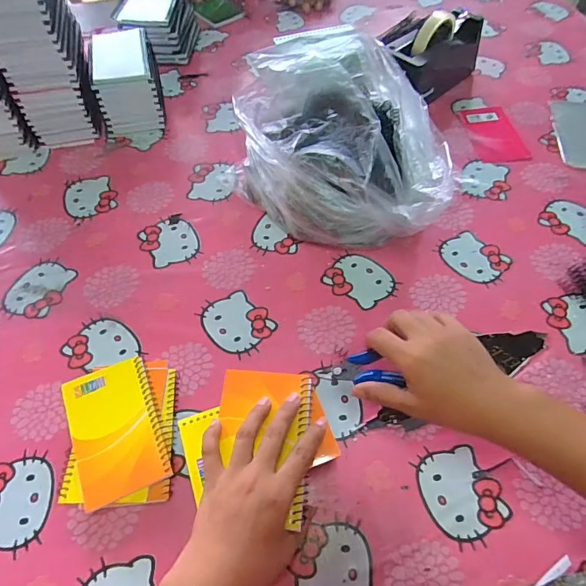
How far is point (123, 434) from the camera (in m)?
0.41
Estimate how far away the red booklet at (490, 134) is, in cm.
68.4
